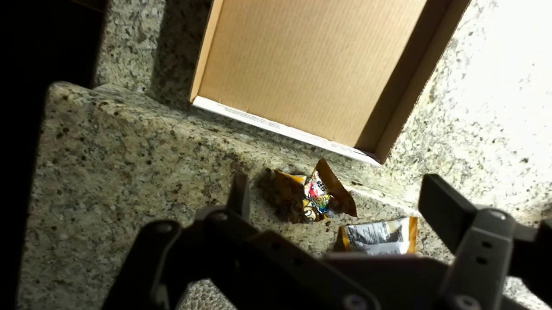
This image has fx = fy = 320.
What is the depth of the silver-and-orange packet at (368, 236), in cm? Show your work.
Physical size ≈ 11.6 cm
Edges: (338, 237), (416, 235)
Size in the image = √((416 - 338)² + (237 - 235)²) = 78 px
Distance = focal length · physical size / size in the image = 320 · 11.6 / 78 = 47.6 cm
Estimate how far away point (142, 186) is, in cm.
41.9
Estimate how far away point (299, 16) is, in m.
0.458
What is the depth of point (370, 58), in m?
0.487
